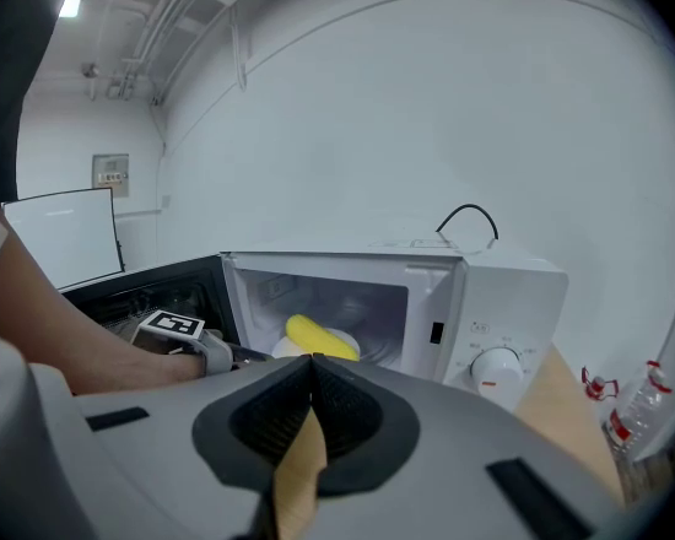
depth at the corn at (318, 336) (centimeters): 28.8
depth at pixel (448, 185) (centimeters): 55.5
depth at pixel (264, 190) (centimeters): 89.1
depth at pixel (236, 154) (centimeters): 91.1
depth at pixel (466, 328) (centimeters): 11.9
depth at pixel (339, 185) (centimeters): 71.9
